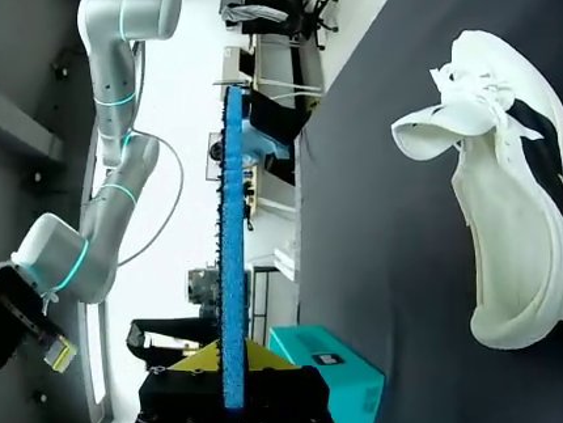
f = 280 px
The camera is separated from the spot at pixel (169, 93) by 3.21 m.
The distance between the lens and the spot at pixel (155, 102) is 3.16 m.
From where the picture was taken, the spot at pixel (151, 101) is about 3.15 m away.
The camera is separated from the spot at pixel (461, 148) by 0.18 m.
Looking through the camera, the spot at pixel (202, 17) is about 3.44 m away.
